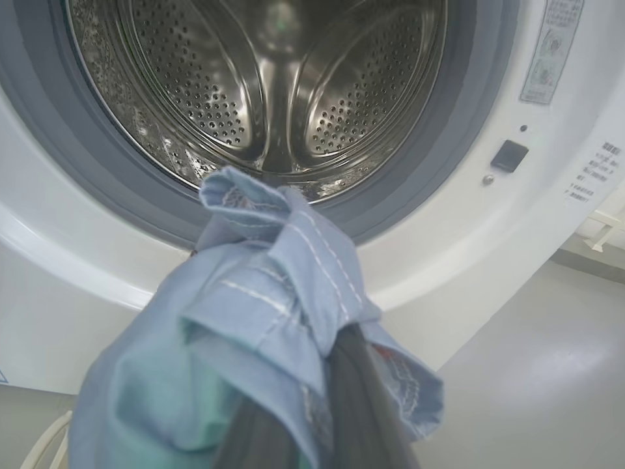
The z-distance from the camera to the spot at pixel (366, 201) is 28 centimeters.
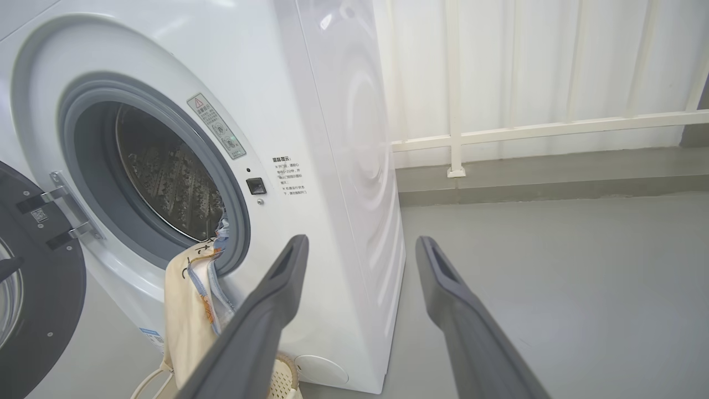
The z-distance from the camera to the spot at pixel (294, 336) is 48 centimeters.
